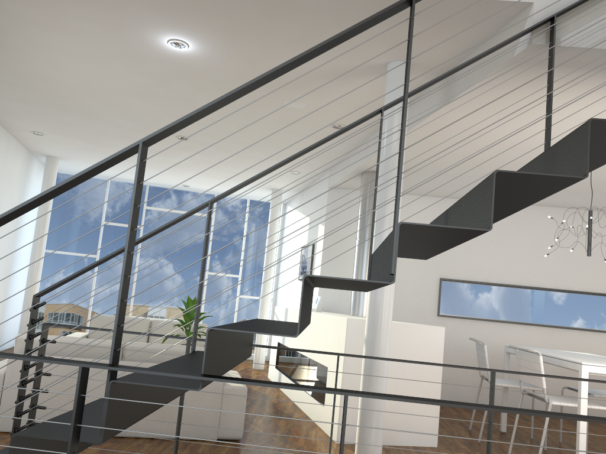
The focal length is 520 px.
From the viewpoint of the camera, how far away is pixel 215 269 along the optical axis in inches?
309

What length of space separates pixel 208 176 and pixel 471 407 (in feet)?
19.1

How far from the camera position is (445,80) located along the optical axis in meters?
3.25

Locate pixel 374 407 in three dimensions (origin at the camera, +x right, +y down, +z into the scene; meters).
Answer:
(0.39, 0.92, 2.90)

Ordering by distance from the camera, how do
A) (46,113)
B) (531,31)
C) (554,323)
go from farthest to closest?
(554,323), (46,113), (531,31)

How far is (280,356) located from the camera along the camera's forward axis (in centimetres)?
575

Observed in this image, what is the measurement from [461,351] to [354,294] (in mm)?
1529

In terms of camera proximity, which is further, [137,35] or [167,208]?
[167,208]

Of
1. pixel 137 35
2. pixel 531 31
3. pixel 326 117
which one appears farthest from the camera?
pixel 326 117

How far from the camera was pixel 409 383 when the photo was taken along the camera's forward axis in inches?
146

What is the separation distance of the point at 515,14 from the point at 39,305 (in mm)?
2616

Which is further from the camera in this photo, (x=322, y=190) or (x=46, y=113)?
(x=322, y=190)

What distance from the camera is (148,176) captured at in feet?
23.3

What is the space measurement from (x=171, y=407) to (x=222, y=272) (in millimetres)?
4664

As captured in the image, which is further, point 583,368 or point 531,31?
point 583,368

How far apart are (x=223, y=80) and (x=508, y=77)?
1887mm

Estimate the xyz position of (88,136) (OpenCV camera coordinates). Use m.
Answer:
(-2.22, -1.08, 5.42)

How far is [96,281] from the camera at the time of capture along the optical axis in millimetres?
7459

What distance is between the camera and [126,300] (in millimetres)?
1458

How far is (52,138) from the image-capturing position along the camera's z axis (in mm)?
5655

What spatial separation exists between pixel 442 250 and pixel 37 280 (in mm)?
5788

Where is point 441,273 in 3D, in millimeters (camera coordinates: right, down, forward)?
(1486, 357, 5616)

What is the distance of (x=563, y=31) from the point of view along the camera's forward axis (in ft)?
7.91
